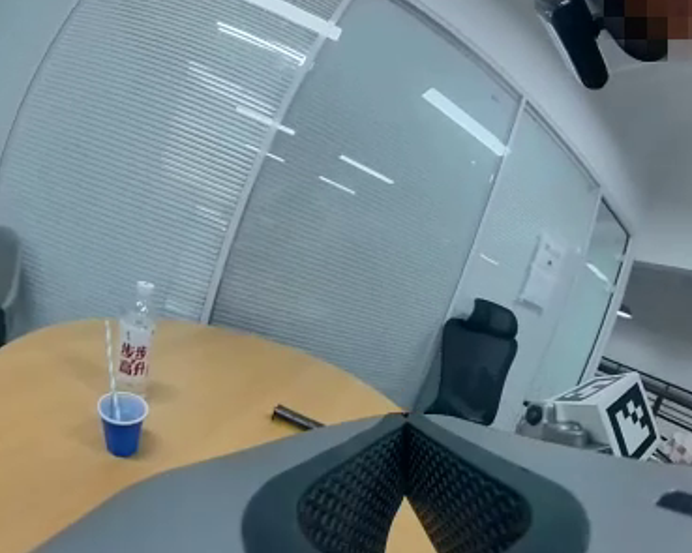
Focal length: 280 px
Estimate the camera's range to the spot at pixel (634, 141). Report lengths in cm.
166.6 centimetres

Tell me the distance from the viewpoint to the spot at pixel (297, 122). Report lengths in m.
1.053 metres

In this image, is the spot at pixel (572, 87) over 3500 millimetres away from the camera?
no

